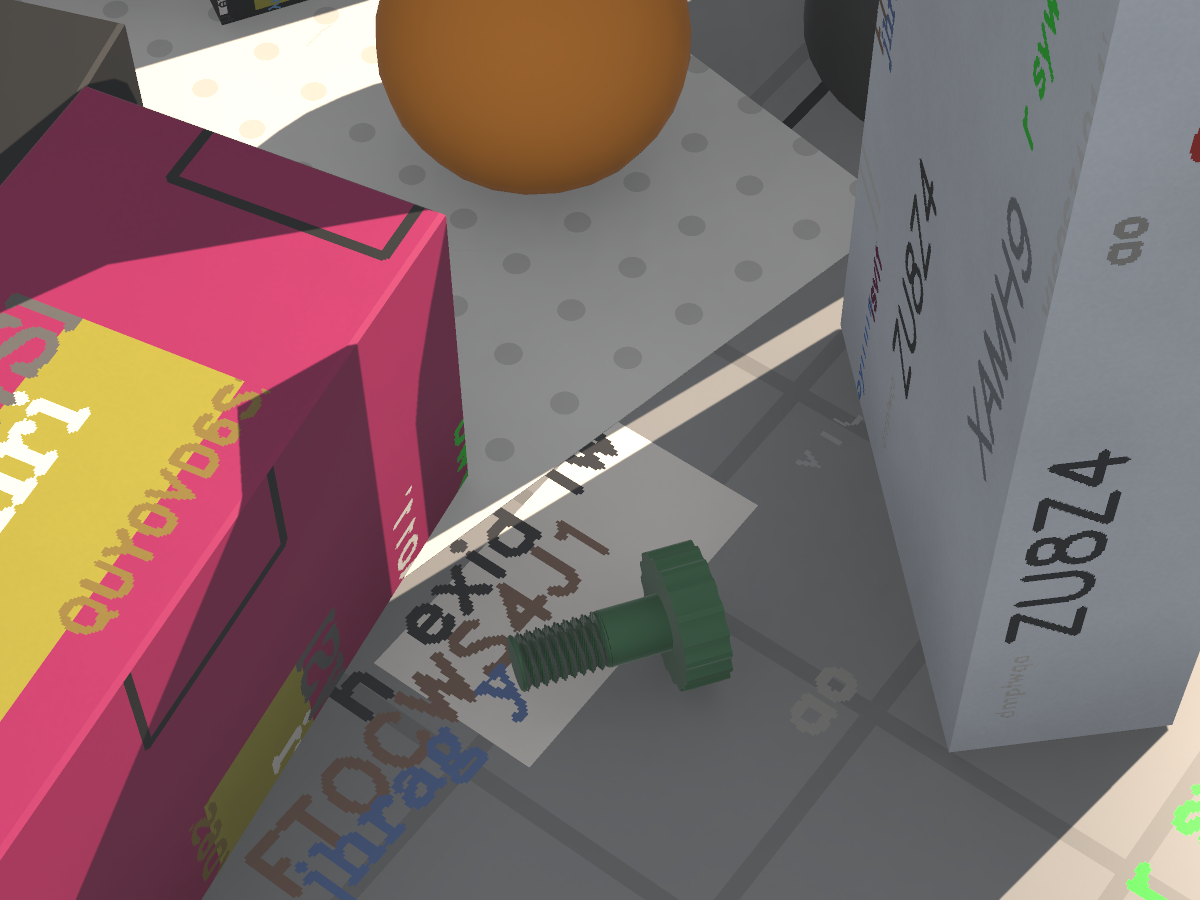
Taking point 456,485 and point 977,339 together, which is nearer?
point 977,339

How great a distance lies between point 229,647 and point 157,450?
31 millimetres

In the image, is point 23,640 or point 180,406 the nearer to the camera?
point 23,640

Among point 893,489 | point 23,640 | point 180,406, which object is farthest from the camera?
point 893,489

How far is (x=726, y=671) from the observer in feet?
1.272

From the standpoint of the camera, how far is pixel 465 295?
1.478 ft

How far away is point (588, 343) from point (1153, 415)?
5.71 inches

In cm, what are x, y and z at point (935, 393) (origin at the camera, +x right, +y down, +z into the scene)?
(5.2, -0.9, 37.0)

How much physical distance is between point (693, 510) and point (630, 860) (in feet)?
0.227

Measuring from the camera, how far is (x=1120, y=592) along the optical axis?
0.357 m

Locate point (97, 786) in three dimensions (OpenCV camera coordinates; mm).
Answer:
(-68, 46, 323)

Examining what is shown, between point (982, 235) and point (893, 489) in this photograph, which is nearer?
point (982, 235)

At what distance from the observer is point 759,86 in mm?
483

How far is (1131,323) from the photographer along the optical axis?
30.4cm

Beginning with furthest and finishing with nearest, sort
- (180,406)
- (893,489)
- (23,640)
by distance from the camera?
(893,489)
(180,406)
(23,640)

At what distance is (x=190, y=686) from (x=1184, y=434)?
144 mm

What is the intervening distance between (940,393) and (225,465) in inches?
4.33

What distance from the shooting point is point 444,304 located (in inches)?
15.06

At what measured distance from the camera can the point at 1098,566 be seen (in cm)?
35.0

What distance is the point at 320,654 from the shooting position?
0.386 m

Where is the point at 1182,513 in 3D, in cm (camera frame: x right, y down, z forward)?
(8.4, 0.9, 34.2)

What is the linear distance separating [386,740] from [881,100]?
0.133 meters

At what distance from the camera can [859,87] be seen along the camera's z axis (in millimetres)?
472
